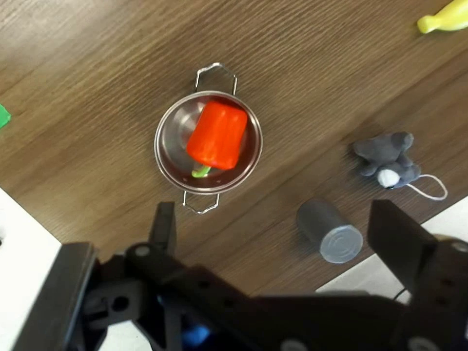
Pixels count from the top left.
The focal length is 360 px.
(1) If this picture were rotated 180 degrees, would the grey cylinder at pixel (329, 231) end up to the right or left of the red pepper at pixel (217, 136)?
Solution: left
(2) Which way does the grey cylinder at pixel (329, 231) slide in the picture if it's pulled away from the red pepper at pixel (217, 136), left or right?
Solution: right
